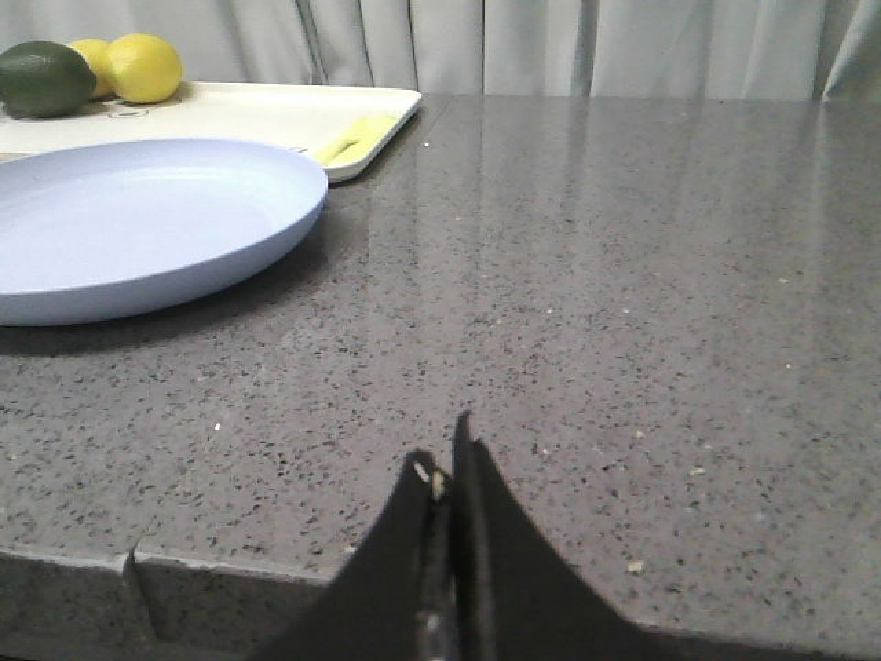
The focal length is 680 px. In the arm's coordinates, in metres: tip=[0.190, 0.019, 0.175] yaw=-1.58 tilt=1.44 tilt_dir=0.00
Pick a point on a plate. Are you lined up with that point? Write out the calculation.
Plate: pixel (120, 227)
Where the gripper would land, going straight down: below the image
Error right in the image ≈ -0.190 m
Error up in the image ≈ 0.281 m
Image right, in the arm's axes = (cos(yaw), sin(yaw)) = (cos(-1.58), sin(-1.58)) = (-0.009, -1.000)
Image up, in the arm's axes = (-sin(yaw), cos(yaw)) = (1.000, -0.009)
Move = error right * image right + error up * image up = -0.190 * (-0.009, -1.000) + 0.281 * (1.000, -0.009) = (0.283, 0.187) m
Goal = tip + move = (0.190, 0.019) + (0.283, 0.187) = (0.473, 0.206) m
Length of the move = sqrt(0.283^2 + 0.187^2) = 0.339 m
Lined up (within 0.02 m)? 0.339 >= 0.02, so no
